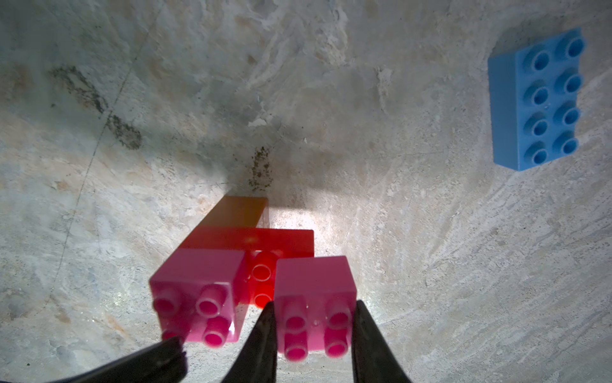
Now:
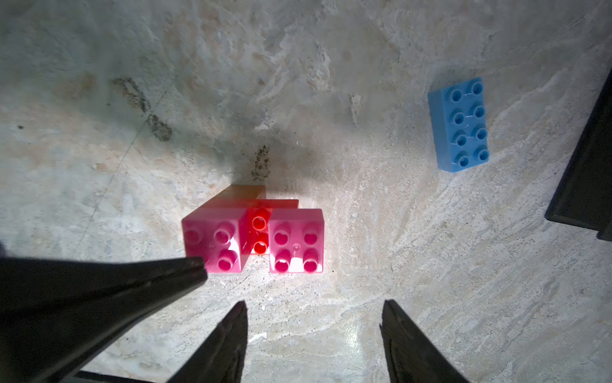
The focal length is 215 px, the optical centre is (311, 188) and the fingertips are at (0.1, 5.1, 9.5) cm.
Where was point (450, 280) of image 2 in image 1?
[496, 293]
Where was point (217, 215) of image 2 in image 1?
[201, 271]
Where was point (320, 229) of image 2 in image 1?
[352, 302]
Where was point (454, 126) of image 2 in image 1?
[530, 108]
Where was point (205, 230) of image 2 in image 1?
[185, 296]
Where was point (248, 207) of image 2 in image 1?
[246, 248]
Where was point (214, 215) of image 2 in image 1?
[196, 273]
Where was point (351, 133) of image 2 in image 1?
[378, 123]
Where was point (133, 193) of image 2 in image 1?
[108, 215]
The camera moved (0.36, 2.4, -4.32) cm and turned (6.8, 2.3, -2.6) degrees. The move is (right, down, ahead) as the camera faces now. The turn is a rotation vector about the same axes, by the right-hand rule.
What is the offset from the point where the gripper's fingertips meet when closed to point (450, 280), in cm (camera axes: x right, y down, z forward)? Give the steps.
In image 1: (496, 293)
Lens distortion: small
Without the rotation = (496, 293) rotated by (-6.8, -2.3, 2.6) degrees = (488, 331)
Disparity in y = 331 − 280 = 51 px
Pixels from centre = 331 − 188 = 143 px
Depth = (focal length × move down − pixels from centre × move ahead) / disparity = (215 × 2.4 − 143 × (-4.32)) / 51 = (516 − (-617.76)) / 51 = 1133.76 / 51 = 22.2 cm
Right of the camera ≈ 14.3 cm
Down from the camera ≈ 8.8 cm
From the fingertips = (right, down, depth) − fingertips = (14.3, 8.8, 22.2) − (0.1, 5.1, 9.5) = (14.2, 3.7, 12.7) cm
Would closing now pinch that exact spot? no
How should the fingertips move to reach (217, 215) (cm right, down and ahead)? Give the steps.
In image 1: (201, 271)
Lens distortion: small
Without the rotation = (201, 271) rotated by (-6.8, -2.3, 2.6) degrees = (179, 298)
Disparity in y = 298 − 215 = 83 px
Pixels from centre = 298 − 188 = 110 px
Depth = (focal length × move down − pixels from centre × move ahead) / disparity = (215 × 2.4 − 110 × (-4.32)) / 83 = (516 − (-475.2)) / 83 = 991.2 / 83 = 11.9 cm
Right of the camera = (x − centre x) × depth / focal length = (217 − 311) × 11.9 / 215 = -5.2 cm
Down from the camera = (y − centre y) × depth / focal length = (215 − 188) × 11.9 / 215 = 1.5 cm
From the fingertips = (right, down, depth) − fingertips = (-5.2, 1.5, 11.9) − (0.1, 5.1, 9.5) = (-5.3, -3.6, 2.4) cm
Would closing now pinch that exact spot? no
